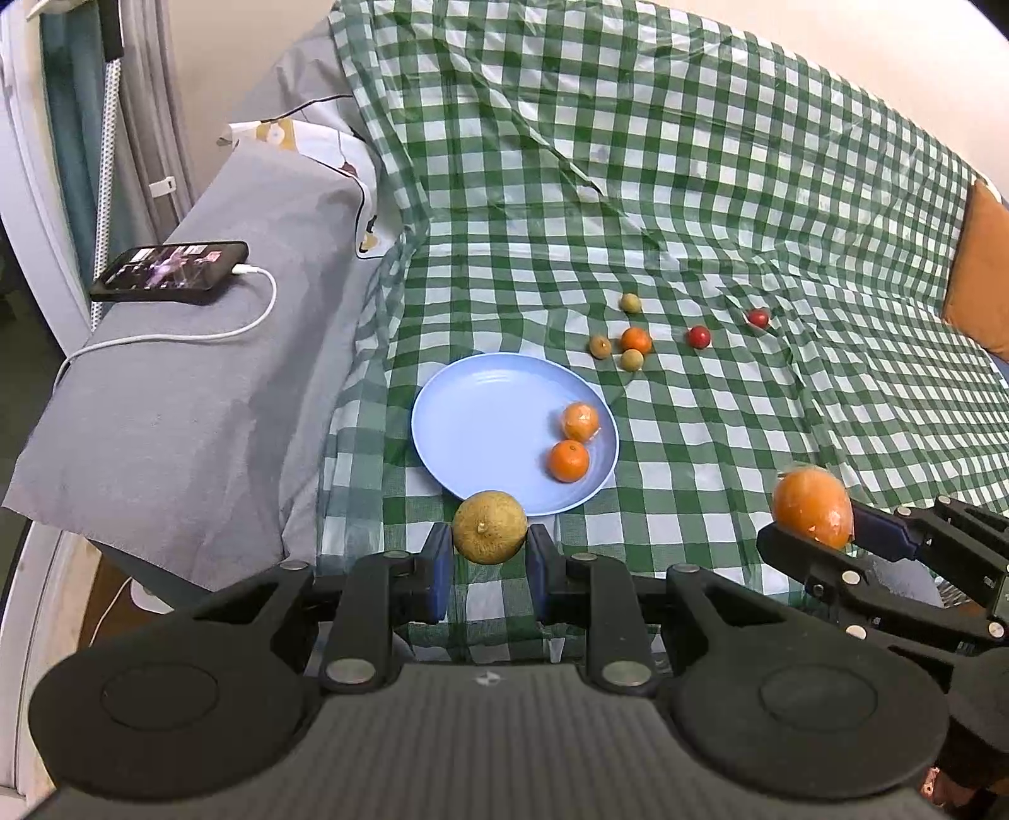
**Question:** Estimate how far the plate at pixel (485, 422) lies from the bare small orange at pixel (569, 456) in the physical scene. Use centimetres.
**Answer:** 9.2 centimetres

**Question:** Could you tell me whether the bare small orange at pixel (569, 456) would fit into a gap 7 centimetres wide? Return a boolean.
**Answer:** True

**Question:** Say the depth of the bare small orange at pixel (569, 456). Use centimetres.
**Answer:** 42.0 centimetres

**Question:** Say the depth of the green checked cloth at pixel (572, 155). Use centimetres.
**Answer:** 66.4 centimetres

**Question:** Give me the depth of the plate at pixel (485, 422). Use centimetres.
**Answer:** 46.2 centimetres

